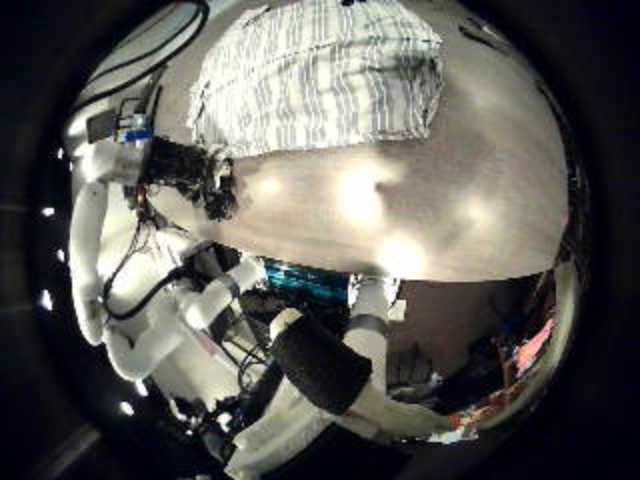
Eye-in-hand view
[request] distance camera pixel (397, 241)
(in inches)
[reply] around 10.2 inches
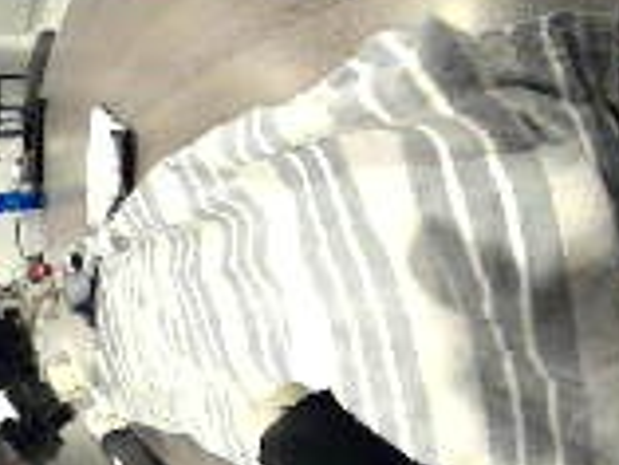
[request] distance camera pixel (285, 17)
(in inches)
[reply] around 5.7 inches
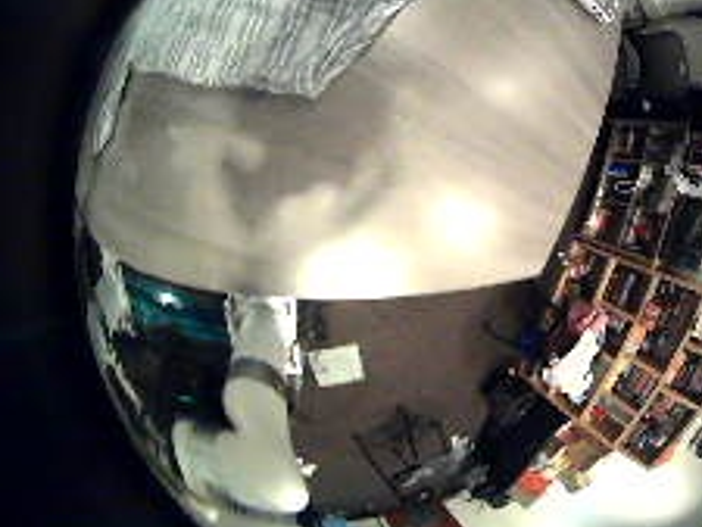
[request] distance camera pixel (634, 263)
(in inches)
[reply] around 30.9 inches
